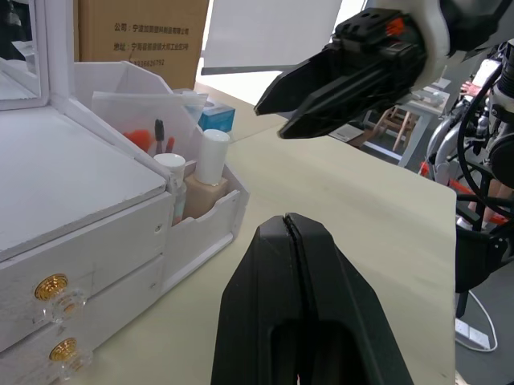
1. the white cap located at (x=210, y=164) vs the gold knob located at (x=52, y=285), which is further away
the white cap
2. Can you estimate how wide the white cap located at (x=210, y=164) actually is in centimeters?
2.3 cm
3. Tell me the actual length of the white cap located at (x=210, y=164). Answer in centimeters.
4.9 cm
